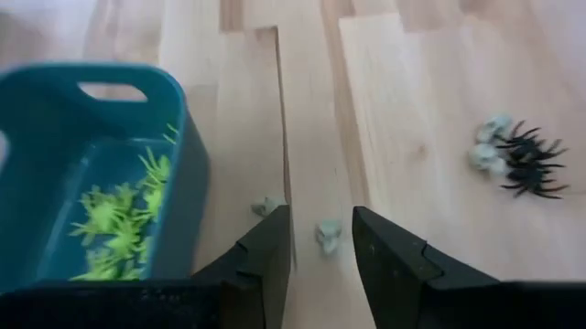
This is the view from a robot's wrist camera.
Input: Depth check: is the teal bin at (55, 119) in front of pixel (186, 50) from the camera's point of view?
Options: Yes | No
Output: Yes
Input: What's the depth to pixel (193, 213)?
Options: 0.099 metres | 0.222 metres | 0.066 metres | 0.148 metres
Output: 0.148 metres
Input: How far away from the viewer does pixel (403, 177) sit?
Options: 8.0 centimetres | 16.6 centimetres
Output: 16.6 centimetres
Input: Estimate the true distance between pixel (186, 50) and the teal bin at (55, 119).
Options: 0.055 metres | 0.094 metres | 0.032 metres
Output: 0.094 metres
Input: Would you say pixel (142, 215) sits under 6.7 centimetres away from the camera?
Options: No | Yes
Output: No
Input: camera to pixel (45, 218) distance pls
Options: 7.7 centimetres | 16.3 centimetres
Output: 16.3 centimetres
